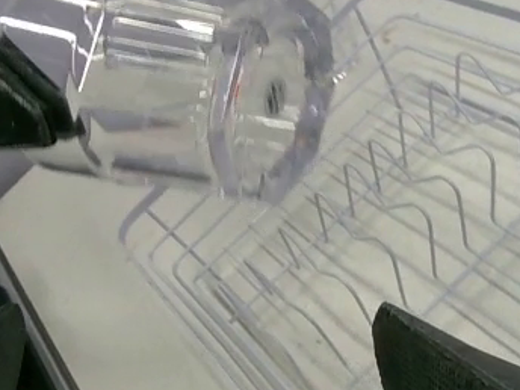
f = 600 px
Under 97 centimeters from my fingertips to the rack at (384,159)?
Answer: Yes
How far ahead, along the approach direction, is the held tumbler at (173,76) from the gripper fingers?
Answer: 5.6 centimeters
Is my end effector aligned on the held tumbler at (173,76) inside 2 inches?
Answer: Yes
